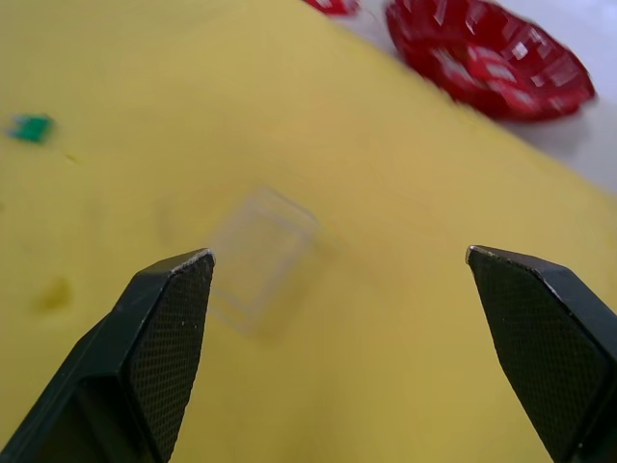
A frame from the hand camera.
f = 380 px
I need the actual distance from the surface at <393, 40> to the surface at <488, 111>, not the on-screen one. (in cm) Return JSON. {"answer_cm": 11.9}
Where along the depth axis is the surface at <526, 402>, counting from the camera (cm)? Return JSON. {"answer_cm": 7.7}
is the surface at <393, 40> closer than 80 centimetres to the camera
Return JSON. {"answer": true}
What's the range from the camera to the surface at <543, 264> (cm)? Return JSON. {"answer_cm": 7.7}
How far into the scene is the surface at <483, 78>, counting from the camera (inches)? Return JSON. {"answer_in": 13.9}
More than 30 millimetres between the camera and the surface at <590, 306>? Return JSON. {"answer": true}
